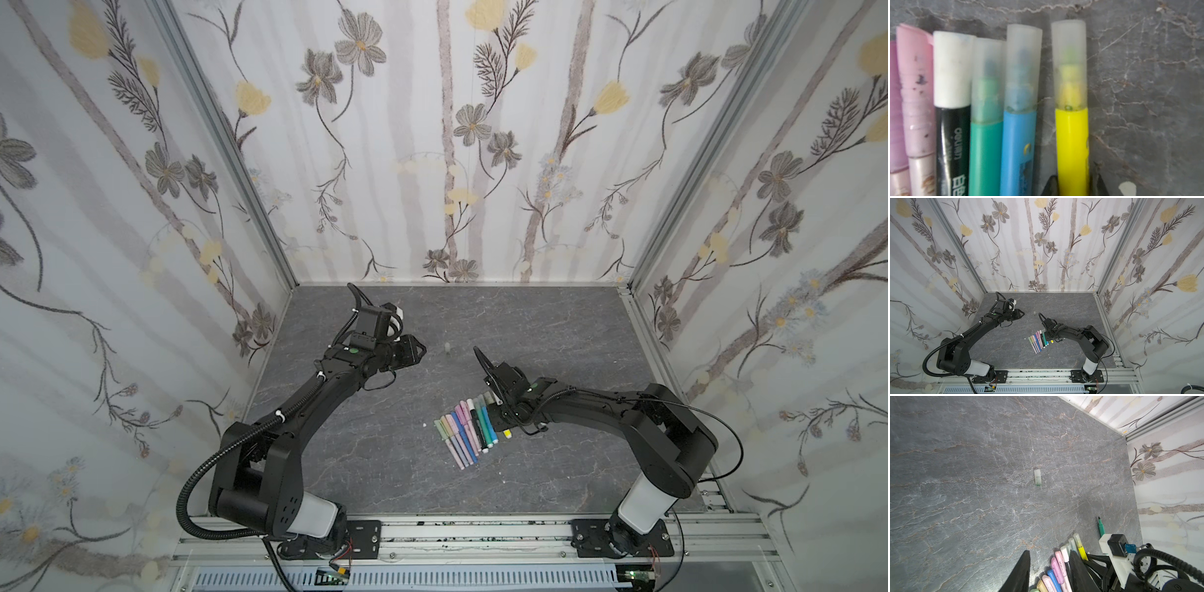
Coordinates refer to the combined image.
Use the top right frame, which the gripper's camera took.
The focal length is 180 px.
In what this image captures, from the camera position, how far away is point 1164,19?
0.250 ft

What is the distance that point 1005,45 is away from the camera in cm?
8.9

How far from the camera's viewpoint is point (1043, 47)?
0.297ft

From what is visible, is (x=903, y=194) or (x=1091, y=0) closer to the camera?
(x=1091, y=0)

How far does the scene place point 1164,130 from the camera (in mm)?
86

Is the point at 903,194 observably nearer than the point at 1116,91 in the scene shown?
No

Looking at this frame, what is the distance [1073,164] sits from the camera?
0.267 ft

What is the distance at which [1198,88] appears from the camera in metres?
0.079

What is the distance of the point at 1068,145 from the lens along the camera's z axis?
80mm

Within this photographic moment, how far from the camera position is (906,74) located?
93 mm

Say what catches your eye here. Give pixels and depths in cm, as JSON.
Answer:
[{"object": "yellow pen", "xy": [1072, 145], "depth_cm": 8.0}, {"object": "small white fleck", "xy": [1128, 192], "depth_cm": 9.6}]

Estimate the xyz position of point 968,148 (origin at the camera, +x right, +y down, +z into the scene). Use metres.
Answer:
(-0.036, 0.022, 0.098)

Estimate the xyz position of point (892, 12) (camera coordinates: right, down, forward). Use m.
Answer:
(-0.076, -0.040, 0.102)

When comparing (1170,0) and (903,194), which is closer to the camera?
(1170,0)

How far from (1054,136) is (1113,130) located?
0.030 metres

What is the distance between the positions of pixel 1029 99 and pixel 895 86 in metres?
0.064

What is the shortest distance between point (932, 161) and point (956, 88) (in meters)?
0.041

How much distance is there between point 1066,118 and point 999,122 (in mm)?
33
